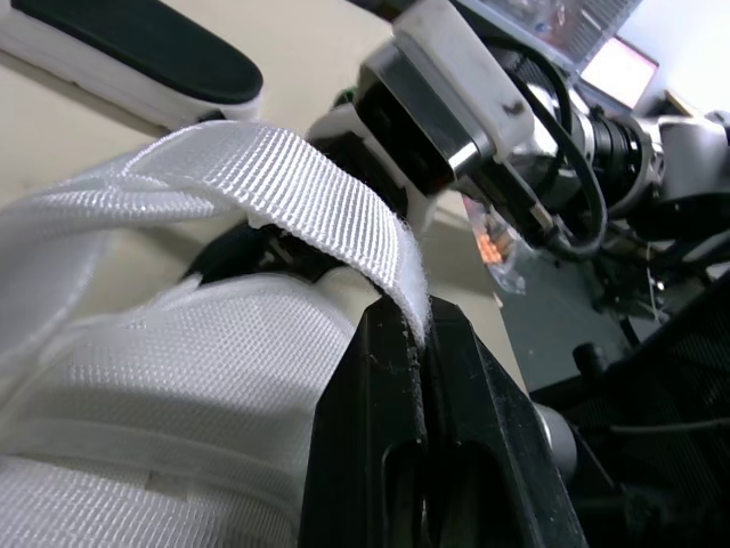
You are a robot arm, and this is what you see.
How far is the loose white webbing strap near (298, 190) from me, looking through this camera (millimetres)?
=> 76 millimetres
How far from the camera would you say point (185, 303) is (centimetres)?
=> 11.2 centimetres
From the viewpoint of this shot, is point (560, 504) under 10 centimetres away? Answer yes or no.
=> yes
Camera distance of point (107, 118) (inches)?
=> 8.5 inches
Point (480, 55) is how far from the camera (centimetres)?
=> 12.0 centimetres
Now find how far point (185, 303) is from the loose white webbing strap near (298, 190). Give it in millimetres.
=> 54 millimetres
